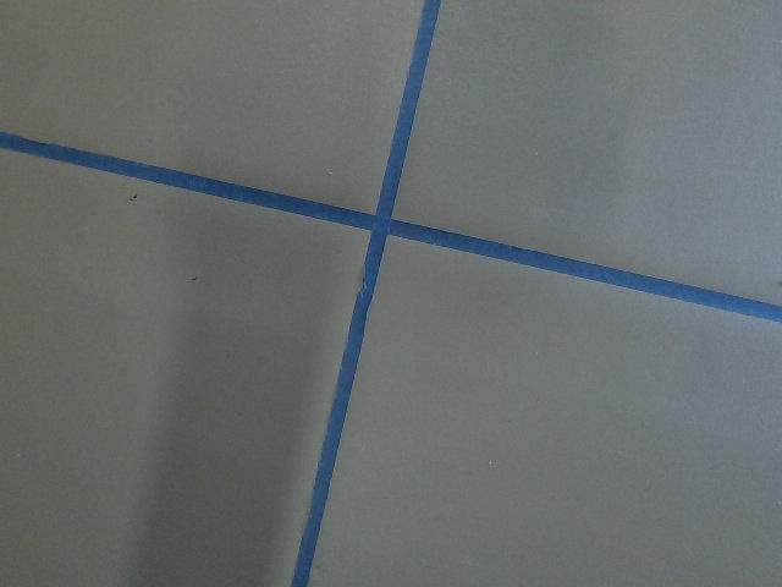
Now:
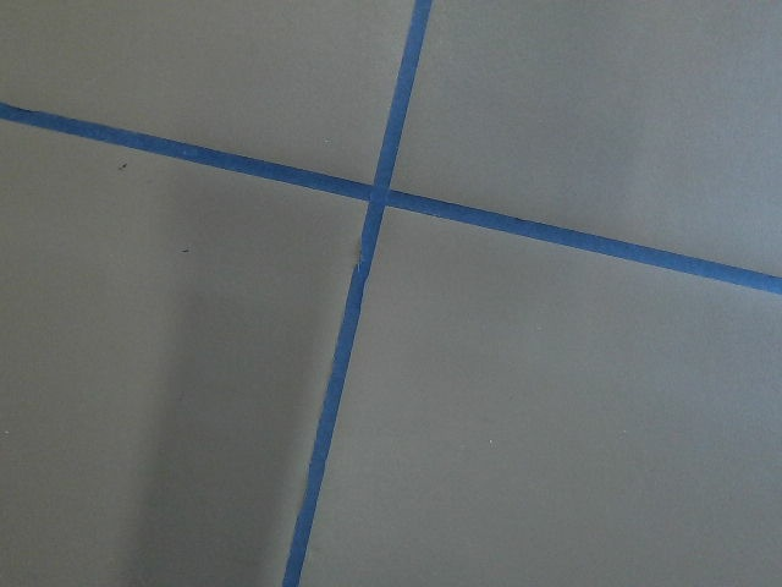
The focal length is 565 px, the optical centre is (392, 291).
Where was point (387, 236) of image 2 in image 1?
[389, 264]
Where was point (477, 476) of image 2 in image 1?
[476, 497]
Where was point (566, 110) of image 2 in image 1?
[561, 143]
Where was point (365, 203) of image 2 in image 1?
[368, 232]
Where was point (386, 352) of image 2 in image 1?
[388, 377]
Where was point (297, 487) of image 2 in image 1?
[302, 508]
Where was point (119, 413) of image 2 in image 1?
[128, 437]
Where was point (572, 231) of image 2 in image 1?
[567, 259]
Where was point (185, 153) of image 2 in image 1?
[193, 184]
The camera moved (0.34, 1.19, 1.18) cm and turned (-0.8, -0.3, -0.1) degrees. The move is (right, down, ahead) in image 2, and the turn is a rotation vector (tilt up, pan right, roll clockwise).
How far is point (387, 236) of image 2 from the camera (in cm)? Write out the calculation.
Match in image 1: (389, 264)
Lens distortion: small
Corrected for the turn = (389, 264) rotated by (0.8, 0.3, 0.1) degrees = (392, 256)
Shift in y = 256 - 236 = 20 px
Pixels from centre = 256 - 291 = -35 px
Depth = (focal length * move down - pixels from centre * move ahead) / shift = (565 * 1.19 - (-35) * 1.18) / 20 = (672.35 - (-41.3)) / 20 = 713.65 / 20 = 35.7 cm
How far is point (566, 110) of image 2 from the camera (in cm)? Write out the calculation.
Match in image 1: (561, 143)
Lens distortion: small
Corrected for the turn = (561, 143) rotated by (0.8, 0.3, 0.1) degrees = (565, 135)
Shift in y = 135 - 110 = 25 px
Pixels from centre = 135 - 291 = -156 px
Depth = (focal length * move down - pixels from centre * move ahead) / shift = (565 * 1.19 - (-156) * 1.18) / 25 = (672.35 - (-184.08)) / 25 = 856.43 / 25 = 34.3 cm
